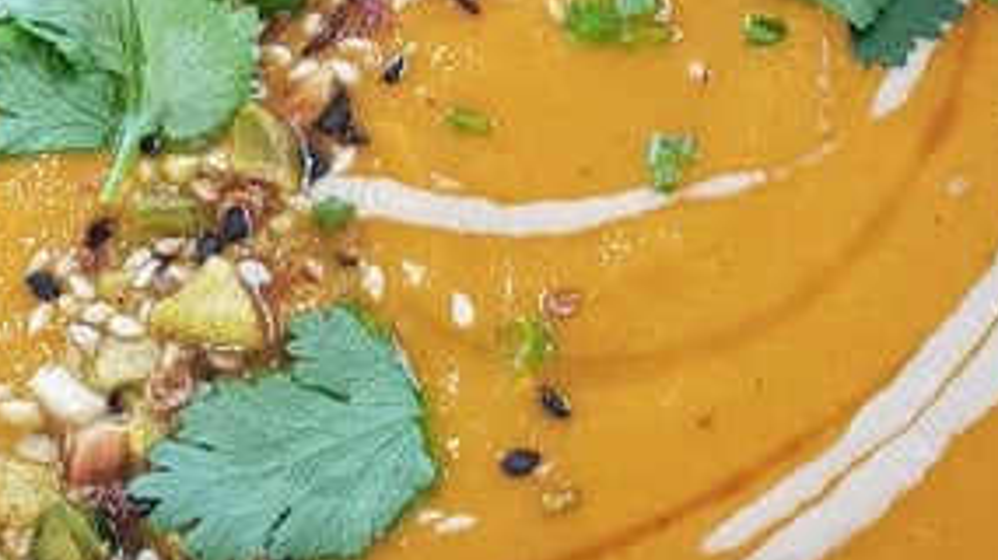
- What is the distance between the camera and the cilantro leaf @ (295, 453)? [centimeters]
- In camera coordinates, the cilantro leaf @ (295, 453) has a depth of 36.6 cm.
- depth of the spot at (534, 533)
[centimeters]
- The spot at (534, 533) sits 36.2 cm from the camera.
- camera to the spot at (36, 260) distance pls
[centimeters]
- The spot at (36, 260) appears at a camera distance of 38.2 cm.
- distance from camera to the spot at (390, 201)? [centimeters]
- The spot at (390, 201) appears at a camera distance of 38.2 cm.
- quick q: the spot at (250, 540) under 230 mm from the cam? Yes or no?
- No.
